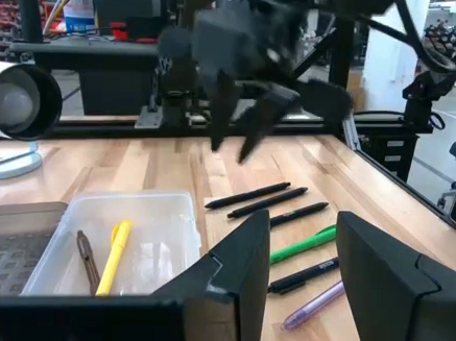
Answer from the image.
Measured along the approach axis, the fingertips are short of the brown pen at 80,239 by 8.5 inches.
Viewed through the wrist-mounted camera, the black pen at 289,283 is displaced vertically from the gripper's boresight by 6.9 inches down.
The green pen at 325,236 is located 12.6 inches from the end effector's fingertips.
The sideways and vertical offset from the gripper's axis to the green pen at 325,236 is 2.1 inches right and 6.7 inches down.
